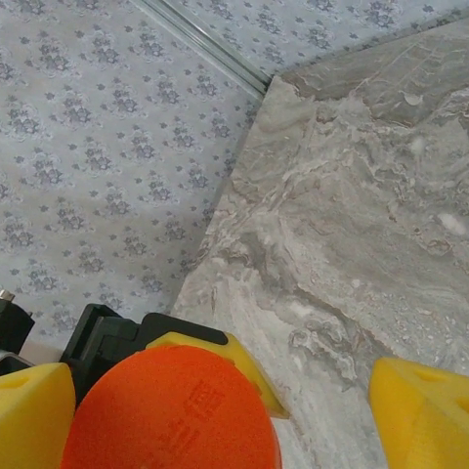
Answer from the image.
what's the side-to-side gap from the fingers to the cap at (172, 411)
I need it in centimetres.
1.1 centimetres to the left.
